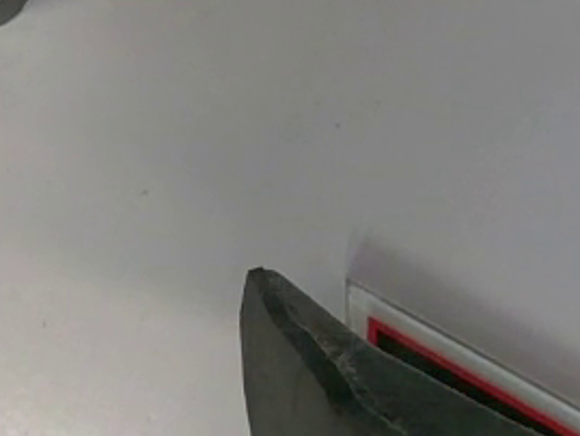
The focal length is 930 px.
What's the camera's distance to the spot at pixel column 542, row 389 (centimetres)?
21
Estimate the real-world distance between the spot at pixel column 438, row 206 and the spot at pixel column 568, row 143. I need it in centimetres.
3
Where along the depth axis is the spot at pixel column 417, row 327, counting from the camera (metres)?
0.20
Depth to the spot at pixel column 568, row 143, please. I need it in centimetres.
21
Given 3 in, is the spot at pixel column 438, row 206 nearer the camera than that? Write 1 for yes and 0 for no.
0
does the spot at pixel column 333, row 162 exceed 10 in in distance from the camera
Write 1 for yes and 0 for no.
0
